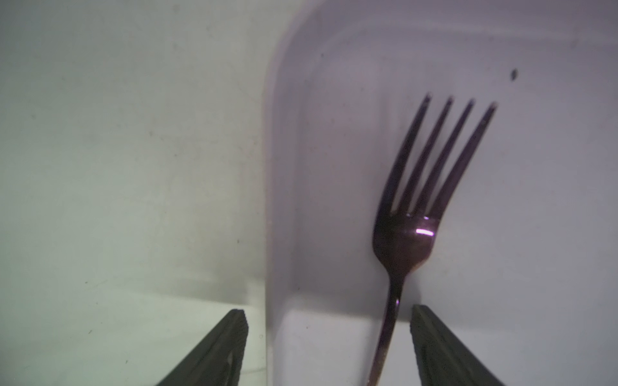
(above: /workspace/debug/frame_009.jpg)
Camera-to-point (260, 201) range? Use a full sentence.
From where the picture was taken, point (260, 201) is about 8.2 centimeters away.

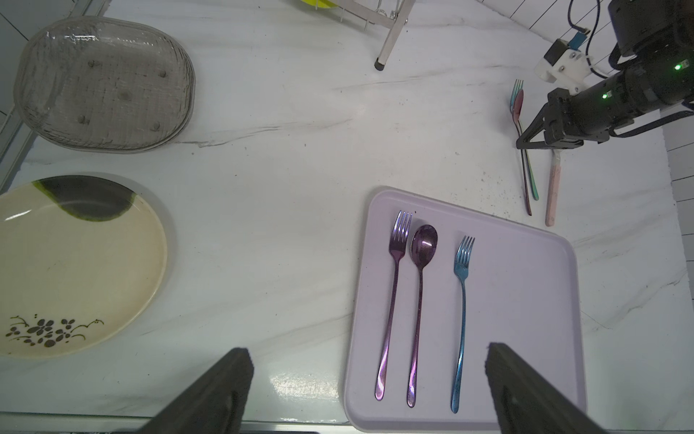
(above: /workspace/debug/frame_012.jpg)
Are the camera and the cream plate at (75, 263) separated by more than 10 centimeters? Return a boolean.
True

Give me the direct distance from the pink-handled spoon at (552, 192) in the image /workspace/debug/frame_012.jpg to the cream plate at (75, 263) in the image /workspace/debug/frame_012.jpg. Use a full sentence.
Going straight from the pink-handled spoon at (552, 192) in the image /workspace/debug/frame_012.jpg to the cream plate at (75, 263) in the image /workspace/debug/frame_012.jpg covers 66.1 centimeters.

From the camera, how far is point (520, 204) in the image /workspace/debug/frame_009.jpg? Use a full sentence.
Measured from the camera, point (520, 204) in the image /workspace/debug/frame_009.jpg is 7.4 centimeters away.

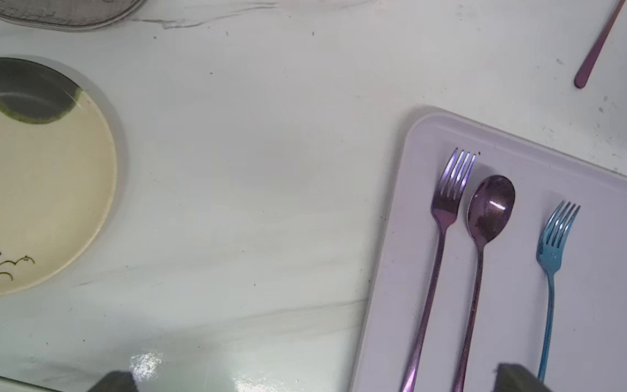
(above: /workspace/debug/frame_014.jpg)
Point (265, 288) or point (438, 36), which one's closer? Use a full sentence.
Measured from the camera, the closer of point (438, 36) and point (265, 288) is point (265, 288).

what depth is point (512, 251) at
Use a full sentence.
In this image, the depth of point (512, 251) is roughly 33.5 centimeters.

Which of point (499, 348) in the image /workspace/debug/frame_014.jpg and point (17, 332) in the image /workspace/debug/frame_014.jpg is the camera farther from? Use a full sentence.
Of the pair point (499, 348) in the image /workspace/debug/frame_014.jpg and point (17, 332) in the image /workspace/debug/frame_014.jpg, the one farther out is point (499, 348) in the image /workspace/debug/frame_014.jpg.

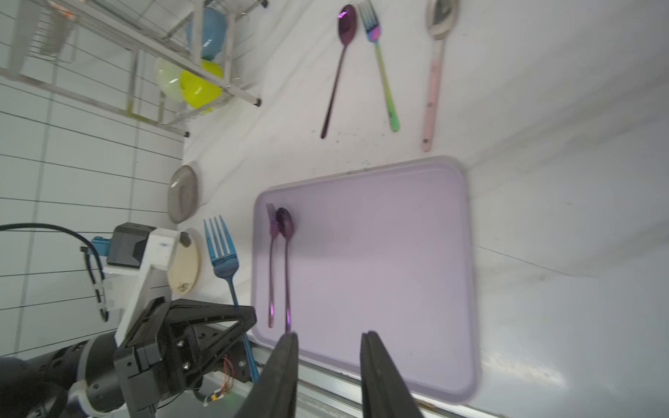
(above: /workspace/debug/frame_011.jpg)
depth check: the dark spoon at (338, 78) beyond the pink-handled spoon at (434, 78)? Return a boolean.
True

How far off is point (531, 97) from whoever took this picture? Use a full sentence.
The photo places point (531, 97) at a depth of 28.2 centimeters.

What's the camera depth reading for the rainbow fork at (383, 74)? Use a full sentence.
From the lens, the rainbow fork at (383, 74) is about 38.8 centimeters away.

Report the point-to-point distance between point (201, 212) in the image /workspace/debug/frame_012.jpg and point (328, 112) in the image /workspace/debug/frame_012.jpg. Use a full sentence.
Taking depth into account, point (201, 212) in the image /workspace/debug/frame_012.jpg and point (328, 112) in the image /workspace/debug/frame_012.jpg are 20.1 centimeters apart.

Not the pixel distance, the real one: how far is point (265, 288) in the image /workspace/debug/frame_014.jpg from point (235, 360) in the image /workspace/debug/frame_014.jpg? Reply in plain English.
Straight-line distance, point (265, 288) in the image /workspace/debug/frame_014.jpg to point (235, 360) in the image /workspace/debug/frame_014.jpg: 5.2 centimeters.

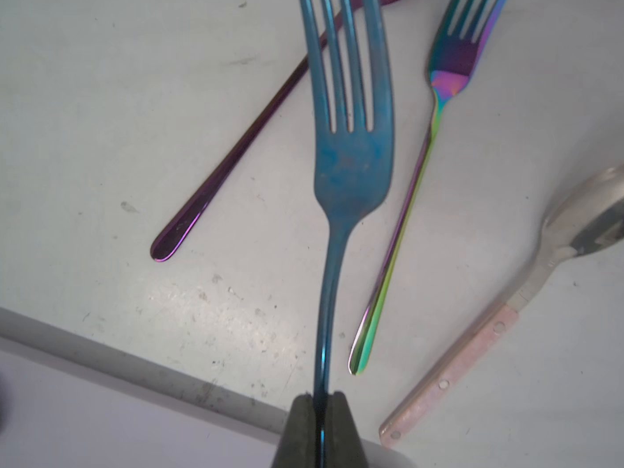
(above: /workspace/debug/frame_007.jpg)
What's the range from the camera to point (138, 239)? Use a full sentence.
Point (138, 239) lies at roughly 16.5 centimeters from the camera.

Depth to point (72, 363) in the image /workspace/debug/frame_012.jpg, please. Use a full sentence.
By my estimate, point (72, 363) in the image /workspace/debug/frame_012.jpg is 21.6 centimeters from the camera.

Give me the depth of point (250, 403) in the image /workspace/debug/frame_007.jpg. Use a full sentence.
Relative to the camera, point (250, 403) in the image /workspace/debug/frame_007.jpg sits at a depth of 19.0 centimeters.

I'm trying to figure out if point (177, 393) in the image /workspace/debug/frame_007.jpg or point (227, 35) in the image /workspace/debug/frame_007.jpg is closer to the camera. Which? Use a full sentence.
Comparing point (177, 393) in the image /workspace/debug/frame_007.jpg with point (227, 35) in the image /workspace/debug/frame_007.jpg, the nearer to the camera is point (227, 35) in the image /workspace/debug/frame_007.jpg.

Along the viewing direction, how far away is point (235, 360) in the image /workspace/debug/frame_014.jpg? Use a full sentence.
Point (235, 360) in the image /workspace/debug/frame_014.jpg sits 27.7 centimeters from the camera.

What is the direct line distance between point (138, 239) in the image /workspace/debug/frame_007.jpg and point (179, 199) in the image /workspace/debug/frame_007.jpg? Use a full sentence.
A straight line from point (138, 239) in the image /workspace/debug/frame_007.jpg to point (179, 199) in the image /workspace/debug/frame_007.jpg would be 3.2 centimeters long.

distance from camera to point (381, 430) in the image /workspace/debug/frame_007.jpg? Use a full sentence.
The z-distance from the camera to point (381, 430) in the image /workspace/debug/frame_007.jpg is 19.3 centimeters.

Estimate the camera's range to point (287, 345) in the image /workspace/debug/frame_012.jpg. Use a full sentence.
Looking through the camera, point (287, 345) in the image /workspace/debug/frame_012.jpg is about 27.1 centimeters away.

